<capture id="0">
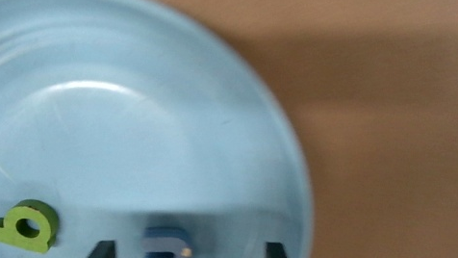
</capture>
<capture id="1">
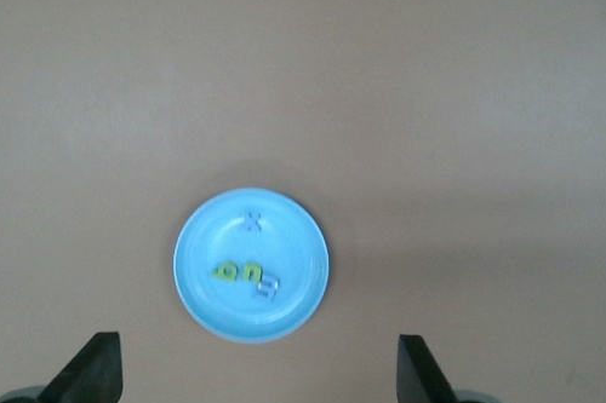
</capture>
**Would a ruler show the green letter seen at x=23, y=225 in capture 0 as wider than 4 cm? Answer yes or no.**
no

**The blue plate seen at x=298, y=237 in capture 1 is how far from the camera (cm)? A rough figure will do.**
62 cm

